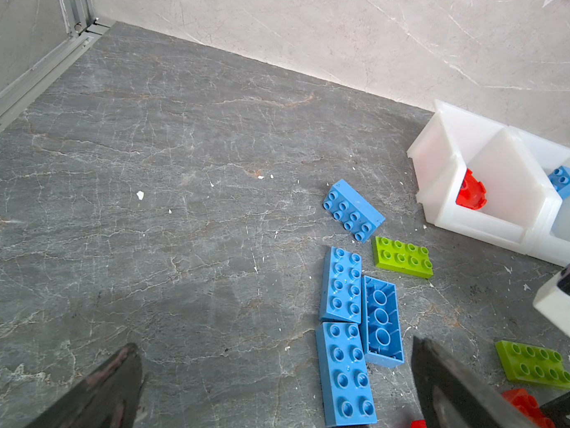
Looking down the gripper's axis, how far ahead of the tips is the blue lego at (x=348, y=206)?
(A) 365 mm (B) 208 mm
(B)

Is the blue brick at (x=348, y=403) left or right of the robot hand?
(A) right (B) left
(A)

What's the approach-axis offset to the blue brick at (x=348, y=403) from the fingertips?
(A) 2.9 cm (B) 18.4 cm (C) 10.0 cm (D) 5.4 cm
(D)

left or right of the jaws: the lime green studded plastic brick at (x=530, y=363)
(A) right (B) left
(A)

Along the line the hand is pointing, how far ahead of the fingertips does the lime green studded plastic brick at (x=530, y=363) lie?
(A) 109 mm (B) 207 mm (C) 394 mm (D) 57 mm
(A)

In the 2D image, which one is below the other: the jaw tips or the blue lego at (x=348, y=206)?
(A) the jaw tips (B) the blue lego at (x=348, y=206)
(A)

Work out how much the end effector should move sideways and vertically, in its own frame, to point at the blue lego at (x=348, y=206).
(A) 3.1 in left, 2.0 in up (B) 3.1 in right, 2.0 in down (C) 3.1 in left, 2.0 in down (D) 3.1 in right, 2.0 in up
(B)

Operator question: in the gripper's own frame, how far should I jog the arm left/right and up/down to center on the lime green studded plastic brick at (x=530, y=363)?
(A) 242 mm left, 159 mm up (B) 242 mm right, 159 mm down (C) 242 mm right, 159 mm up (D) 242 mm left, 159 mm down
(B)

